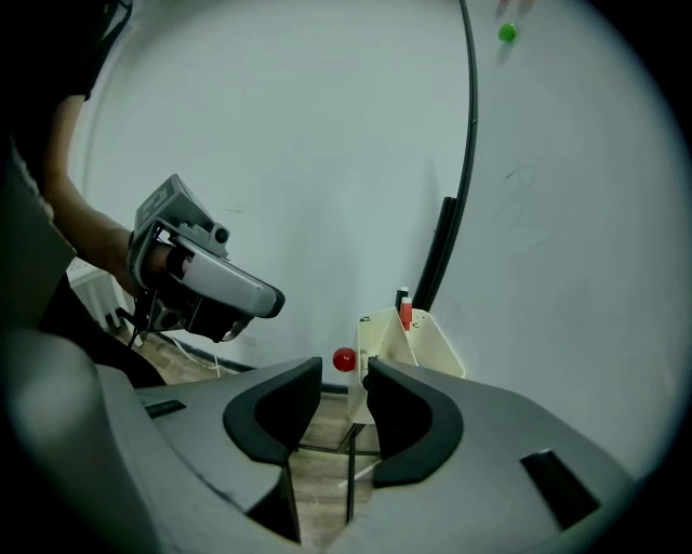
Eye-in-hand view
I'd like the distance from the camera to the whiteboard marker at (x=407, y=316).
0.196 meters.
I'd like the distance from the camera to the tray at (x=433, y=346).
0.189 meters.
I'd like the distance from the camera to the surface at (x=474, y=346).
0.125 meters.
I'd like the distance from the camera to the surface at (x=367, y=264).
0.649 meters.
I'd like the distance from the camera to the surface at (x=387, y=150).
0.504 meters.
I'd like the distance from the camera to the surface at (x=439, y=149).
0.488 meters.
